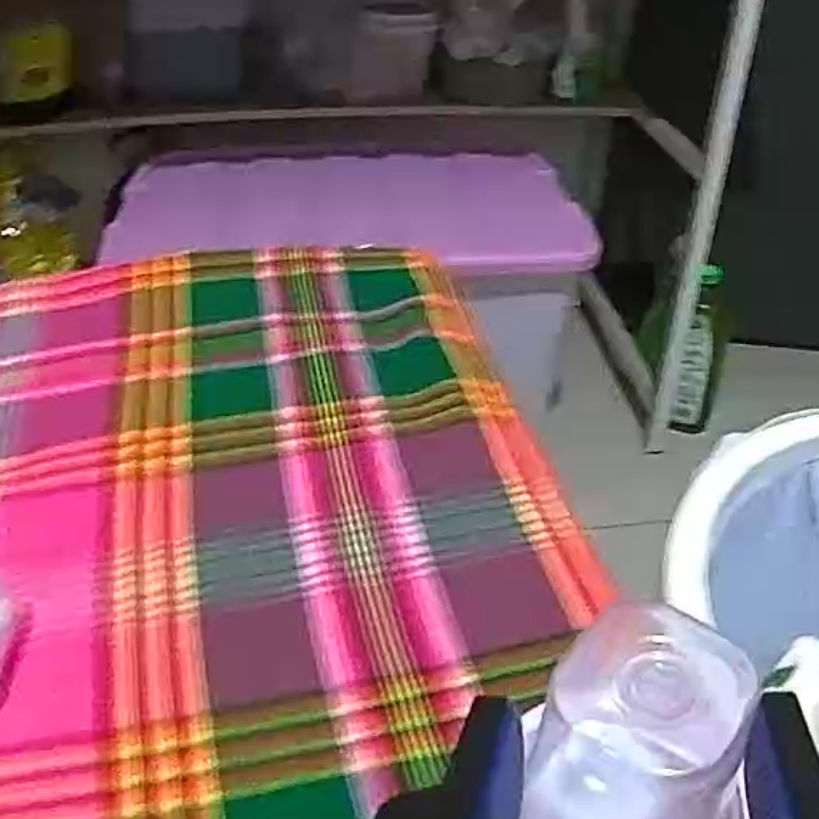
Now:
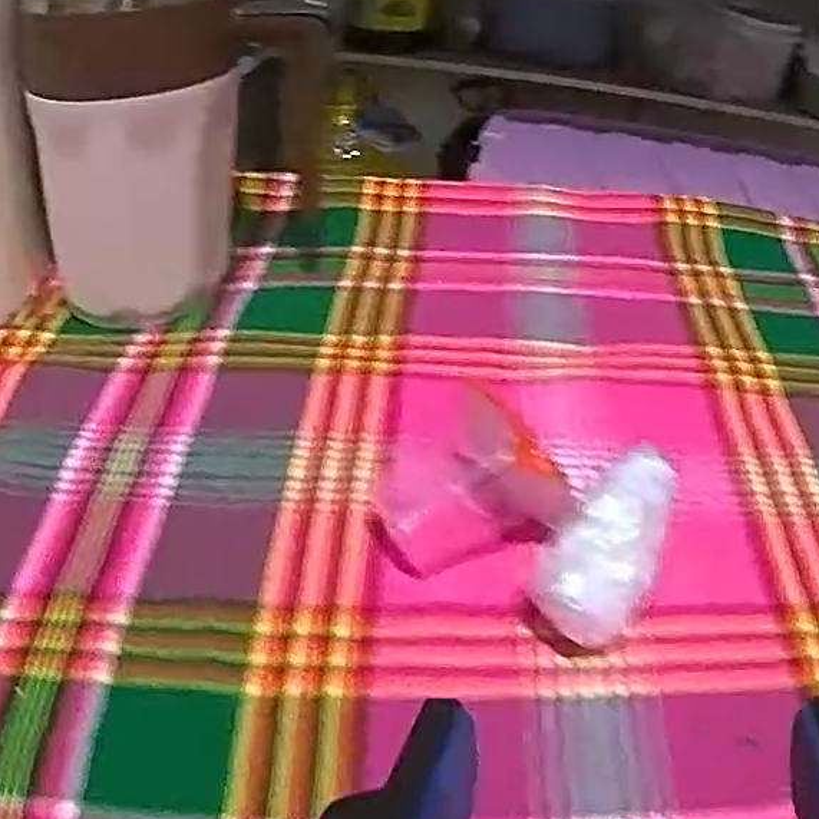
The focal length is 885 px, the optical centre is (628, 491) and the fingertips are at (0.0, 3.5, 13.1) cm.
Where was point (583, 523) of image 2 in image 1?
out of view
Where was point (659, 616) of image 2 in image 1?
out of view
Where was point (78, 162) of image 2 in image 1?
out of view
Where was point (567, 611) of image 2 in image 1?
out of view
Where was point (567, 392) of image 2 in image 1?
out of view
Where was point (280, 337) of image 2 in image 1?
out of view
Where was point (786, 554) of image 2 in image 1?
[131, 668]
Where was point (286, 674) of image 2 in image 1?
out of view
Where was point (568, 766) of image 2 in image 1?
out of view
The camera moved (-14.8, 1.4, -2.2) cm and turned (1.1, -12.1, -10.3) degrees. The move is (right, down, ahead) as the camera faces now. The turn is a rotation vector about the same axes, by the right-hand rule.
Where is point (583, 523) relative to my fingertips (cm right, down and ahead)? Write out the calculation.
Match in image 1: out of view, so can't triangulate
Depth ~ 22.9 cm
Right of the camera = (x - centre x) * depth / focal length = (583 - 628) * 22.9 / 885 = -1.2 cm
Down from the camera = (y - centre y) * depth / focal length = (523 - 491) * 22.9 / 885 = 0.8 cm
Offset = (right, down, depth) - fingertips = (-1.2, 0.8, 22.9) - (0.0, 3.5, 13.1) = (-1.2, -2.7, 9.8) cm
Between the fingers? no
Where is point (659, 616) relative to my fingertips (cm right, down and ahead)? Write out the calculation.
Match in image 1: out of view, so can't triangulate
Depth ~ 23.9 cm
Right of the camera = (x - centre x) * depth / focal length = (659 - 628) * 23.9 / 885 = 0.8 cm
Down from the camera = (y - centre y) * depth / focal length = (616 - 491) * 23.9 / 885 = 3.4 cm
Offset = (right, down, depth) - fingertips = (0.8, 3.4, 23.9) - (0.0, 3.5, 13.1) = (0.8, -0.1, 10.8) cm
Between the fingers? no
